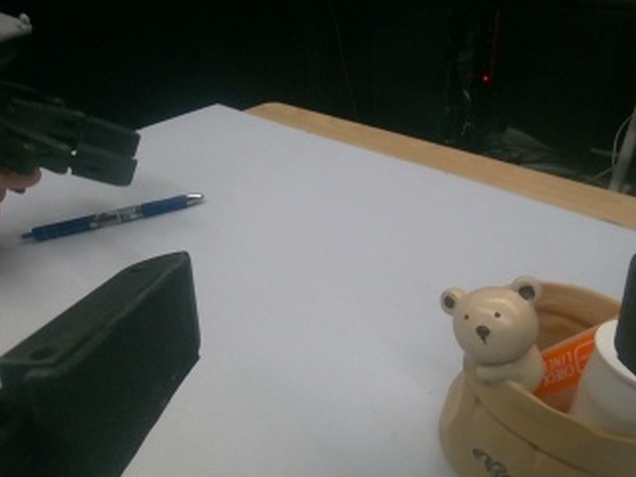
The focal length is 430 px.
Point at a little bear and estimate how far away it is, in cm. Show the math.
Position in the image: (493, 313)
Endpoints: (491, 287), (494, 383)
Span in pixels = √((494 - 491)² + (383 - 287)²) = 96 px
Actual span ≈ 3.3 cm
Depth = focal length × actual span / span in pixels = 430 × 3.3 / 96 = 14.8 cm
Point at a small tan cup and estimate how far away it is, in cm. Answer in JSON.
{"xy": [507, 436], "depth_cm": 15.2}
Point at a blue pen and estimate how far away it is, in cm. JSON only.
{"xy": [158, 207], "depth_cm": 39.4}
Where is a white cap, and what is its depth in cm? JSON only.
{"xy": [617, 404], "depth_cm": 12.7}
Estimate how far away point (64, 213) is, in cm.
40.1
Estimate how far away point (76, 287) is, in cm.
31.4
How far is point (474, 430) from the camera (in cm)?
16.8
